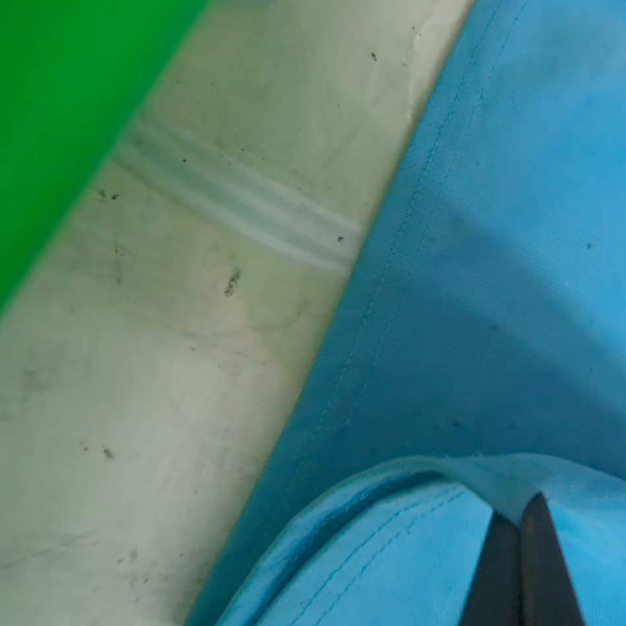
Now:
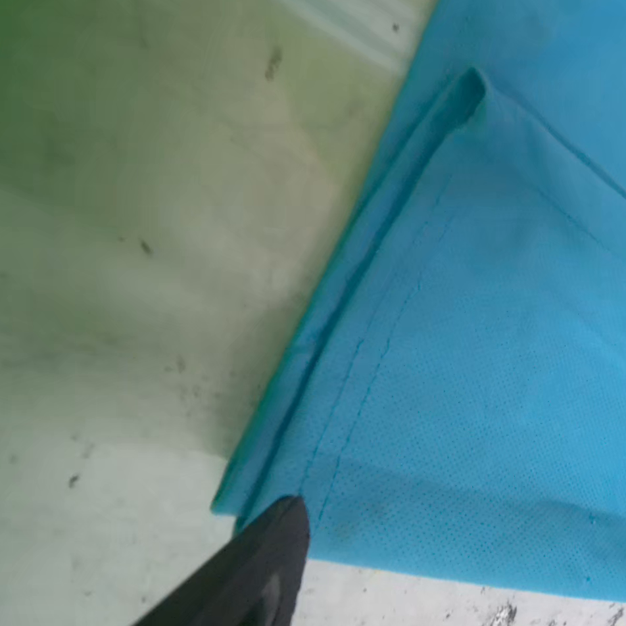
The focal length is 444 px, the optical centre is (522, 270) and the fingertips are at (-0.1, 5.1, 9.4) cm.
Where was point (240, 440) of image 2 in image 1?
[186, 620]
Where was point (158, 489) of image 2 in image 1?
out of view
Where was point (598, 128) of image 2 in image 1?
[517, 296]
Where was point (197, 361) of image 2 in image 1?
[148, 548]
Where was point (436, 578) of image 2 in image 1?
out of view
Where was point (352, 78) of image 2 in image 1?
[301, 283]
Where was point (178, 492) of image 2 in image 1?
out of view
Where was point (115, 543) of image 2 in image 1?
out of view
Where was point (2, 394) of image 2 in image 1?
out of view
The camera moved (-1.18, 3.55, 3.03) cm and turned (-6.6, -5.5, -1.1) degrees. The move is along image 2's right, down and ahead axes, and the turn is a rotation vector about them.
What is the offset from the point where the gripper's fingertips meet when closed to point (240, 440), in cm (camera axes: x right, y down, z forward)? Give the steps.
Same point in image 1: (186, 620)
Lens distortion: small, but non-square pixels can throw off triangulation
Depth by eye ≈ 12.1 cm
Right of the camera ≈ -7.7 cm
Down from the camera ≈ 4.4 cm
Offset = (right, down, depth) − fingertips = (-7.7, 4.4, 12.1) − (-0.1, 5.1, 9.4) = (-7.6, -0.7, 2.7) cm
Between the fingers? no
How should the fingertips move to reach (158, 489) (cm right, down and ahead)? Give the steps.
Same point in image 1: out of view, so can't triangulate
Depth by eye ≈ 11.5 cm
Right of the camera ≈ -9.4 cm
Down from the camera ≈ 5.3 cm
Offset = (right, down, depth) − fingertips = (-9.4, 5.3, 11.5) − (-0.1, 5.1, 9.4) = (-9.3, 0.2, 2.1) cm
Between the fingers? no
